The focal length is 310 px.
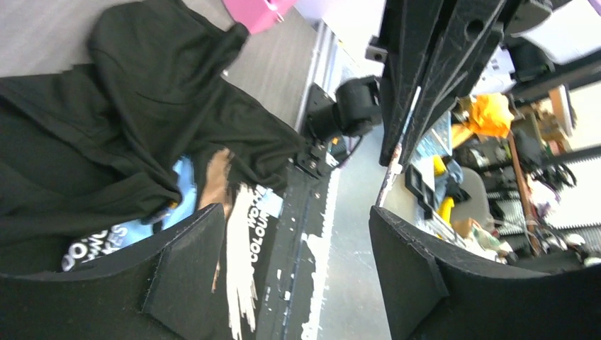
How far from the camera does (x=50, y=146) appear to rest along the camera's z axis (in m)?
0.283

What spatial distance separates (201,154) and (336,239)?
0.297 metres

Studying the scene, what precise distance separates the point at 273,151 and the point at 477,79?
310 millimetres

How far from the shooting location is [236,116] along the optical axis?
0.427 meters

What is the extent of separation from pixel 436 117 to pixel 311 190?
1.168 feet

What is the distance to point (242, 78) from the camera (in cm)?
49.3

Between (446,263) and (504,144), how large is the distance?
3978mm

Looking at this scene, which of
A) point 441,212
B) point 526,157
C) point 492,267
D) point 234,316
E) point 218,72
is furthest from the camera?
point 526,157

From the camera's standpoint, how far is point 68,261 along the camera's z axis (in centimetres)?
26.3

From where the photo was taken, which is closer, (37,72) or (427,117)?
(427,117)

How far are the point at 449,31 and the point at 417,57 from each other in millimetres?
19

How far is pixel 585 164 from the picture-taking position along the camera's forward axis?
3478 mm

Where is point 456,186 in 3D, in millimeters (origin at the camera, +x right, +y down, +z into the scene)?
(764, 77, 1498)

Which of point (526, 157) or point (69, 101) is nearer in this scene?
point (69, 101)

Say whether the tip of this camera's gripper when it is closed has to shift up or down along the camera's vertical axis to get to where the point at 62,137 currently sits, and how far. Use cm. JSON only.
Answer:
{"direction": "up", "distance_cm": 5.0}

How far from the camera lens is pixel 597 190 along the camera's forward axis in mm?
3296

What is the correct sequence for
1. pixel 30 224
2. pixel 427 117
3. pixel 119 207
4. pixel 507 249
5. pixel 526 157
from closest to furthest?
pixel 427 117 → pixel 30 224 → pixel 119 207 → pixel 507 249 → pixel 526 157

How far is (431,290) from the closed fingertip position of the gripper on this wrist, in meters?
0.081

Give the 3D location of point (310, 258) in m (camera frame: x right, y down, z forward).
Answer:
(0.015, 0.141, 0.494)

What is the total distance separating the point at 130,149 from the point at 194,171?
7.4 cm

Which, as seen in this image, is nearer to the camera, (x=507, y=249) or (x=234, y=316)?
(x=234, y=316)

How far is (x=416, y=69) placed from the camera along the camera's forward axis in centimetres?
16.1

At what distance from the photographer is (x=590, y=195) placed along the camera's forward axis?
10.854ft

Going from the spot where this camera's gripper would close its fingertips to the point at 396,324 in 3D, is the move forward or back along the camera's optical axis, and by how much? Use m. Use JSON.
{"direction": "back", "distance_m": 0.043}

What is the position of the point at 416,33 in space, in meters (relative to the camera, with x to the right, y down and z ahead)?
(0.060, -0.072, 0.159)

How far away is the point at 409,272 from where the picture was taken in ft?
0.306

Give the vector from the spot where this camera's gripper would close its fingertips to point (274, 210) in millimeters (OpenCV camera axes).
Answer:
(-36, 41, 313)
